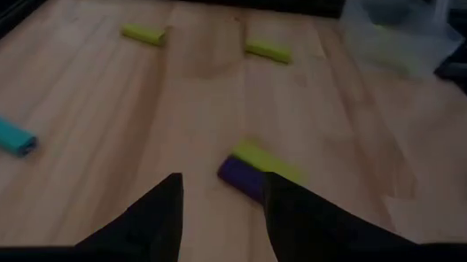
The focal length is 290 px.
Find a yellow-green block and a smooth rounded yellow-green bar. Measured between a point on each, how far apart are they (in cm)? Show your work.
Yellow-green block: at (151, 35), depth ≈ 46.0 cm
Smooth rounded yellow-green bar: at (259, 48), depth ≈ 46.0 cm
Gap in the image plane ≈ 17.5 cm
Depth gap = 46.0 - 46.0 = 0.0 cm
Total distance = √(gap in the image plane² + depth gap²) = √(17.5² + 0.0²) = 17.5 cm
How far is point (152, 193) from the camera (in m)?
0.085
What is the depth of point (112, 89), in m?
0.381
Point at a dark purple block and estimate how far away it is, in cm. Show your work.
Location: (237, 173)
Edge pixels: (238, 188), (251, 166)
Apparent size = √((251 - 238)² + (188 - 166)²) = 26 px
Actual size ≈ 2.6 cm
Distance from the camera = focal length · actual size / apparent size = 290 · 2.6 / 26 = 29.0 cm
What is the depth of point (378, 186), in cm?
30.1
